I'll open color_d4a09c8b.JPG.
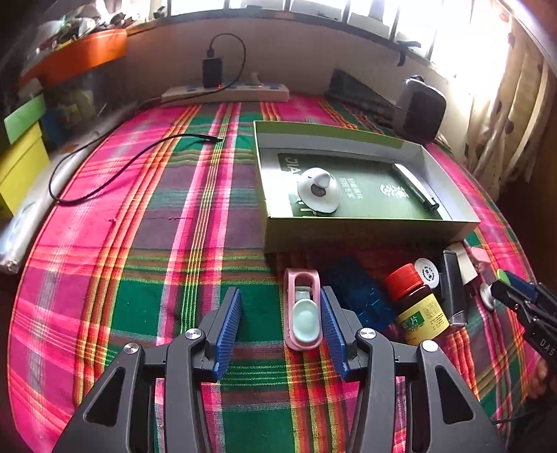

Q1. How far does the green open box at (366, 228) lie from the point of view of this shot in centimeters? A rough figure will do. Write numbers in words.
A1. Fourteen centimetres

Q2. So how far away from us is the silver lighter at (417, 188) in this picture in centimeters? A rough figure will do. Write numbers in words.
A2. Twenty-two centimetres

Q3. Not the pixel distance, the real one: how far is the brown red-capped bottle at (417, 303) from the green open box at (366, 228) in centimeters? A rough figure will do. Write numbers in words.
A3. Six centimetres

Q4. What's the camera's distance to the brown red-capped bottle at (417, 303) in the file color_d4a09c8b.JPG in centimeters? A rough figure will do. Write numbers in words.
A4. Ten centimetres

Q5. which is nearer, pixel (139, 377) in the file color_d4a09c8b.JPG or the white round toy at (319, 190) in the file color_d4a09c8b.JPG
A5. Pixel (139, 377) in the file color_d4a09c8b.JPG

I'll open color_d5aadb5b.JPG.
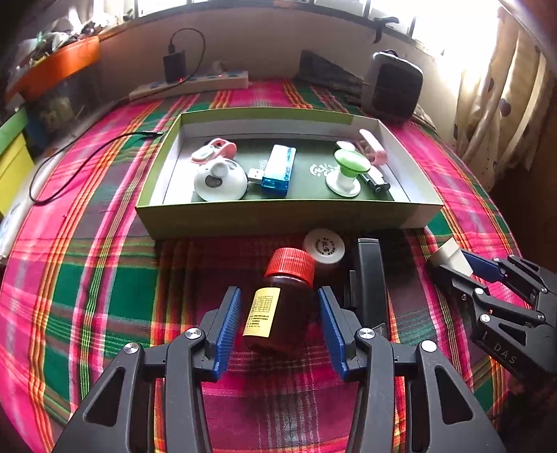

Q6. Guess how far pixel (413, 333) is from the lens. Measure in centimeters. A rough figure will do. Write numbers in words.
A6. Twelve centimetres

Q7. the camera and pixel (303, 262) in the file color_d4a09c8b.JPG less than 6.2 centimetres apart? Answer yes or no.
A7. No

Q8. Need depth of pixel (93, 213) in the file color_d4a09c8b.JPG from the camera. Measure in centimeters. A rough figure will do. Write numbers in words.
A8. Fifteen centimetres

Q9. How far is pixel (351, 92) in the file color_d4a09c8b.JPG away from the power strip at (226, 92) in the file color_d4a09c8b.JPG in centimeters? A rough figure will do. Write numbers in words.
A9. Thirty-one centimetres

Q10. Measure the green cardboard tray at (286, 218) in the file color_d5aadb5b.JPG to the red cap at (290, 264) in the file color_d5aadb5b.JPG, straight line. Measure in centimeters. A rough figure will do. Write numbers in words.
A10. Four centimetres

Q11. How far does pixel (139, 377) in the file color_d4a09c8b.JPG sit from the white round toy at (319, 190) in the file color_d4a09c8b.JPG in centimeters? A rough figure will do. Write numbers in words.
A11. Sixteen centimetres

